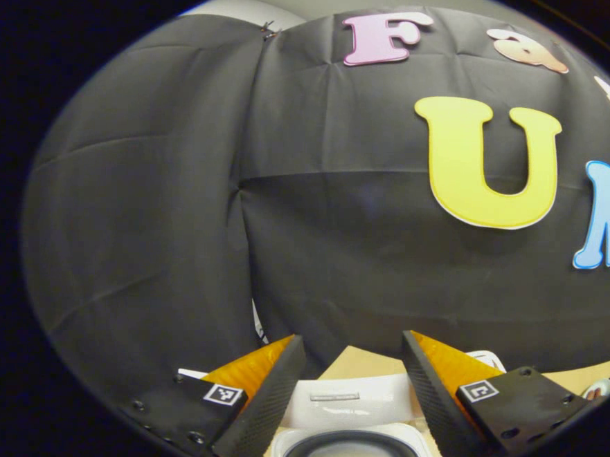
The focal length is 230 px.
Relative to the surface at (363, 198), the surface at (293, 275) is further back by 17.7cm.
The surface at (363, 198) and the surface at (397, 314) sit about 37.7cm from each other.
Relative to the camera, the surface at (365, 324) sits at a depth of 59.6cm.
Of the surface at (328, 90) and the surface at (264, 354), nearest the camera position is the surface at (264, 354).
From the viewpoint of this photo, the surface at (415, 147) is 42.5cm away.
